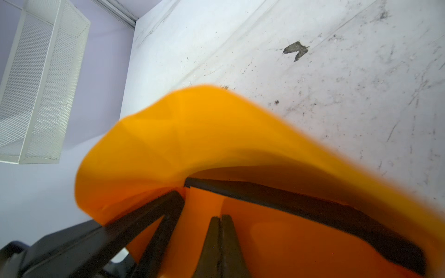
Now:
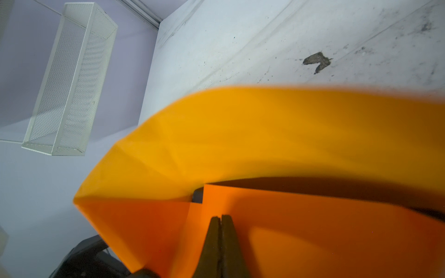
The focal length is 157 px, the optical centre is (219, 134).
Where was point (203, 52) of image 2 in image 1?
[185, 48]
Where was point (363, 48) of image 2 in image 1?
[334, 35]
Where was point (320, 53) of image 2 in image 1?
[298, 42]
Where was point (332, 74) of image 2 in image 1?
[310, 60]
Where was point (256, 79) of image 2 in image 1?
[240, 70]
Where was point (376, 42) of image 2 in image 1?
[345, 30]
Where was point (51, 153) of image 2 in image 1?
[17, 162]
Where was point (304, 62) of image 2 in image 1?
[285, 52]
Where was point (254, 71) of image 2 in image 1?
[238, 63]
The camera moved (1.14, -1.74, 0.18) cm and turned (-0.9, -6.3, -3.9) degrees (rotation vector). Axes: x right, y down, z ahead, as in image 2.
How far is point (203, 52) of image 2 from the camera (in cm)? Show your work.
Match in image 1: (185, 48)
Lens distortion: small, but non-square pixels can throw off triangulation
Estimated depth ≈ 36.7 cm
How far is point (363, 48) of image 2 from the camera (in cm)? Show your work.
Match in image 1: (334, 35)
Lens distortion: small, but non-square pixels can throw off triangulation
Estimated depth ≈ 17.5 cm
